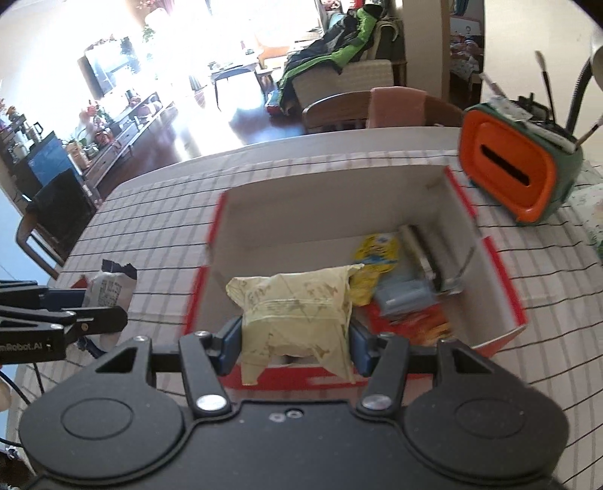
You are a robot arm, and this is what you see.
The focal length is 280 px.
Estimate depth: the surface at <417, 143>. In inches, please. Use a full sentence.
Seen from the camera, the surface at <417, 143> lies at a depth of 19.4 inches.
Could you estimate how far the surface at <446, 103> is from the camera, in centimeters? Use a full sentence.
The distance between the lens and the surface at <446, 103> is 56.5 centimeters.
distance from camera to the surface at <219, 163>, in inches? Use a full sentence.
The depth of the surface at <219, 163> is 22.5 inches.
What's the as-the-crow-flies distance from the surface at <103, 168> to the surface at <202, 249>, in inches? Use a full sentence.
In the real scene, the surface at <103, 168> and the surface at <202, 249> are separated by 100.2 inches, point to point.
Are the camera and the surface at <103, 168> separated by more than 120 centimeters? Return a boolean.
true
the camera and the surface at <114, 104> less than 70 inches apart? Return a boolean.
false
